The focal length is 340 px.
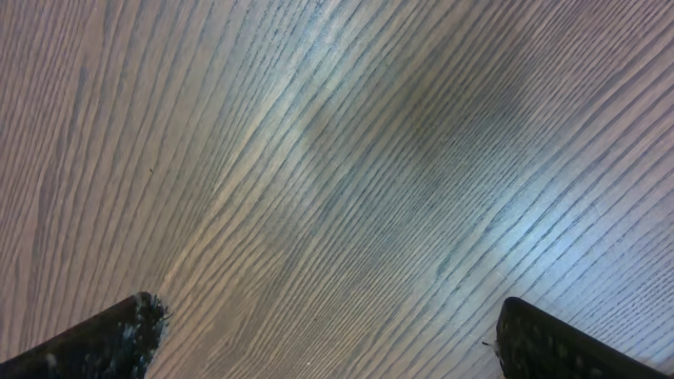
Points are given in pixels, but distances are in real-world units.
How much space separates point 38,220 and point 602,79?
1.392ft

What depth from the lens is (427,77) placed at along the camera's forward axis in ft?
0.69

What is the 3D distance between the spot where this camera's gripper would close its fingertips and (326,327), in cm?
20.5

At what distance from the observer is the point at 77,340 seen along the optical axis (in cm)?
6.5

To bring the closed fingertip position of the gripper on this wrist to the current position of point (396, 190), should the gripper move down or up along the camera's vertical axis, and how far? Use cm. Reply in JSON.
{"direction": "up", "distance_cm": 3.4}

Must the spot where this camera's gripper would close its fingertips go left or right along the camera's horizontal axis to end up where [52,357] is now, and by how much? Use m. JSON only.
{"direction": "left", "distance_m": 0.049}

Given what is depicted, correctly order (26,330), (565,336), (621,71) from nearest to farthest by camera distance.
(565,336) < (621,71) < (26,330)

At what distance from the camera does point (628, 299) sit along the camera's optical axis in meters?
0.24

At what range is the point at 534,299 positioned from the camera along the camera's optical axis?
0.25 m

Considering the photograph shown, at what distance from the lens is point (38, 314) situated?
0.32 metres

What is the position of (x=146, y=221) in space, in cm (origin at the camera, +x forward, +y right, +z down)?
(27.0, -14.9, 2.7)

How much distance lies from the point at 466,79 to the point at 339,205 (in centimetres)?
11.7

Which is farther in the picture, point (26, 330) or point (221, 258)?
point (26, 330)

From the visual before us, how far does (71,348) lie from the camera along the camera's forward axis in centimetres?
6.3

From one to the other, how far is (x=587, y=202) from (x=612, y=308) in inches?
3.49

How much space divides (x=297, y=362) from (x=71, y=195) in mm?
233

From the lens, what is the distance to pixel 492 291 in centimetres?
25.3

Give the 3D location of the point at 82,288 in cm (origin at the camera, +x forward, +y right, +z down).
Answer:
(30.2, -22.4, 9.0)

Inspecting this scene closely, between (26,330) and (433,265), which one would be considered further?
(26,330)

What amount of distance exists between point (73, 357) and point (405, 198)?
0.20m

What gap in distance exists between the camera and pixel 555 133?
0.21 metres

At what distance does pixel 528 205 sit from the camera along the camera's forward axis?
230 millimetres

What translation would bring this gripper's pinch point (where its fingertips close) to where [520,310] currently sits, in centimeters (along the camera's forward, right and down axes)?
(-0.8, 4.8, -0.4)

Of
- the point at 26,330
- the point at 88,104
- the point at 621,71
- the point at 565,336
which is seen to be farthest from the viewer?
the point at 26,330

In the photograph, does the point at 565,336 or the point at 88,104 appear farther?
the point at 88,104

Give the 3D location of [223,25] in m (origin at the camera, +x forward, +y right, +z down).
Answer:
(0.216, -0.070, -0.103)
